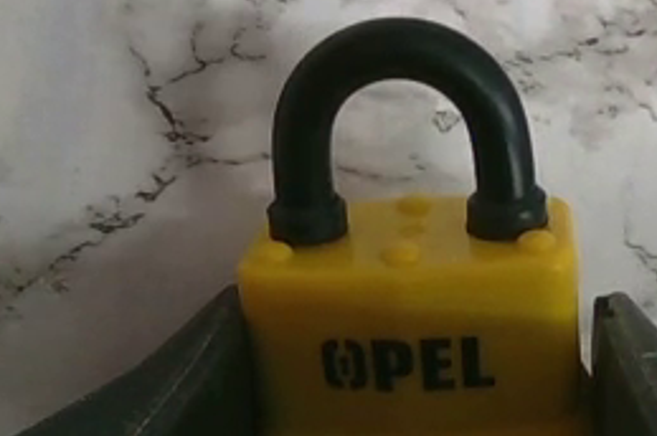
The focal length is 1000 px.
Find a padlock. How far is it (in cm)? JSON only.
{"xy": [412, 323], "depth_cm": 12.3}
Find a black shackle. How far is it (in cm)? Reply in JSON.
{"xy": [384, 49], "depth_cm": 12.2}
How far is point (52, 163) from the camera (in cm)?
13.2
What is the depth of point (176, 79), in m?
0.139
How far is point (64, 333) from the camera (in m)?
0.138
